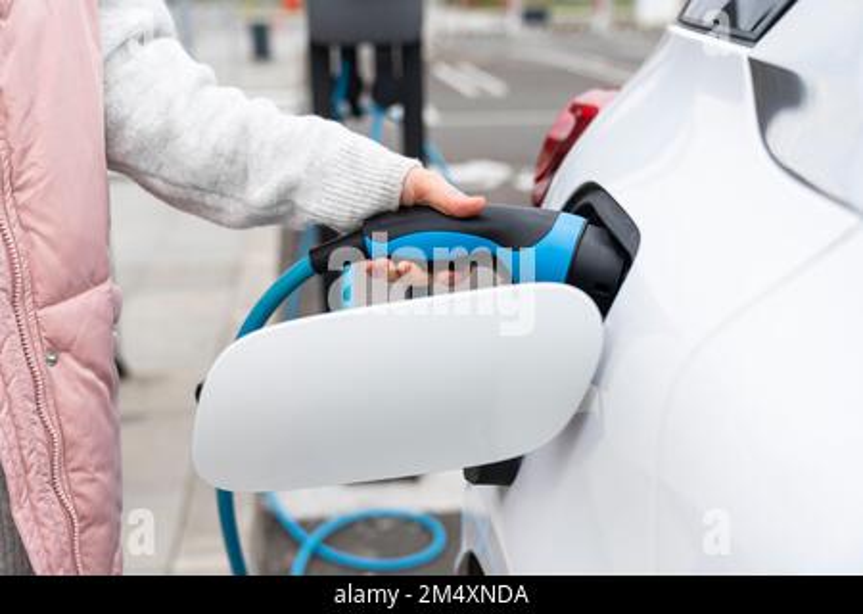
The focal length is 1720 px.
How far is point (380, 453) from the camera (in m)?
1.03
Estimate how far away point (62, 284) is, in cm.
113.0
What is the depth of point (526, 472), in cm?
115.1
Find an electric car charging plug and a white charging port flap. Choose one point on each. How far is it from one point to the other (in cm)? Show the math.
Electric car charging plug: pixel (493, 236), depth: about 109.4 cm
White charging port flap: pixel (397, 388), depth: about 100.3 cm
Gap across the image: about 10.9 cm
Depth gap = 109.4 - 100.3 = 9.1 cm
Straight-line distance = sqrt(gap across the image^2 + depth gap^2) = sqrt(10.9^2 + 9.1^2) = 14.2 cm
